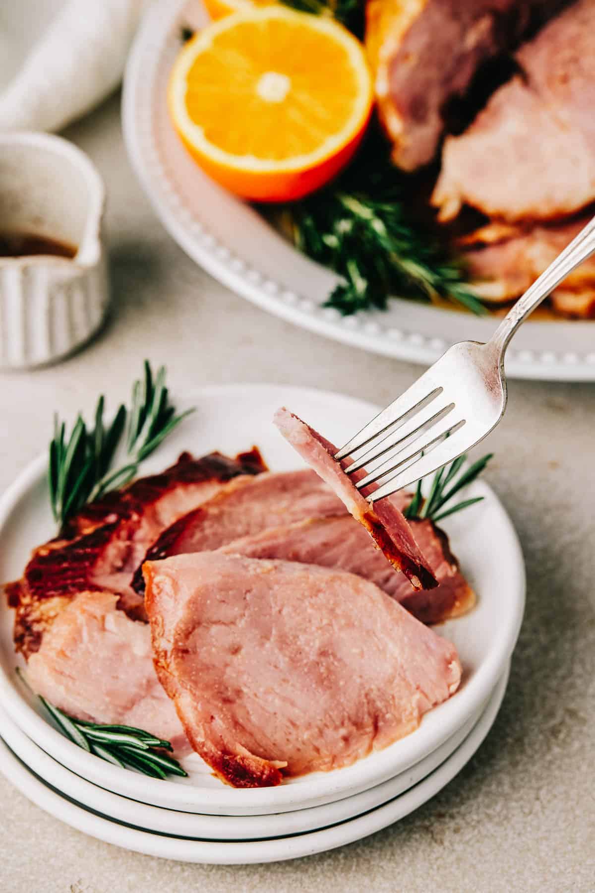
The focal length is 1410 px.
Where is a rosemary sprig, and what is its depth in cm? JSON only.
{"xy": [377, 238], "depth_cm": 57.6}
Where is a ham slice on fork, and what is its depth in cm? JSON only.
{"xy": [359, 507], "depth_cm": 40.5}
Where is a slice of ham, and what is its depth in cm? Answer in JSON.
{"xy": [288, 663], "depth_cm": 42.2}
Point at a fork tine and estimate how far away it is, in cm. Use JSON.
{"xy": [401, 442], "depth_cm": 42.0}
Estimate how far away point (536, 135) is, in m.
0.57
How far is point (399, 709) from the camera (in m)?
0.42
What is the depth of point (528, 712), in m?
0.48
